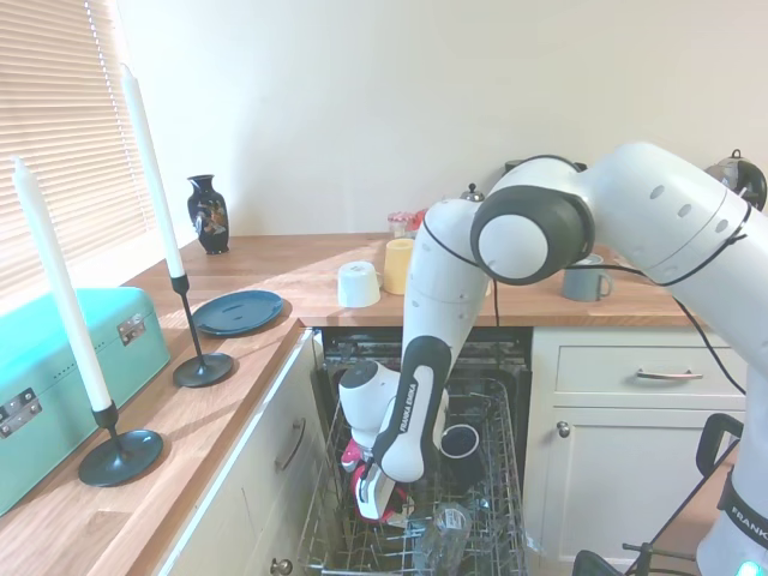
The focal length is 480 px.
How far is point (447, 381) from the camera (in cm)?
65.0
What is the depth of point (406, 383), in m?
0.66
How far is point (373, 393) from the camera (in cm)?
77.4
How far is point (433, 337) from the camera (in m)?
0.63
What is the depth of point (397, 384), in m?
0.78
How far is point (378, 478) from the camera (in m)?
0.83
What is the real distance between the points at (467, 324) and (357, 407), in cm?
24.7
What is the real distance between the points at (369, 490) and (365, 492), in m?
0.008
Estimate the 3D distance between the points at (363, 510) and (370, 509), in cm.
1.7
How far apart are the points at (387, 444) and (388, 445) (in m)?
0.003
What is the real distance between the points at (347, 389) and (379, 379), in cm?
5.4
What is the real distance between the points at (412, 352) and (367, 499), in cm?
31.9
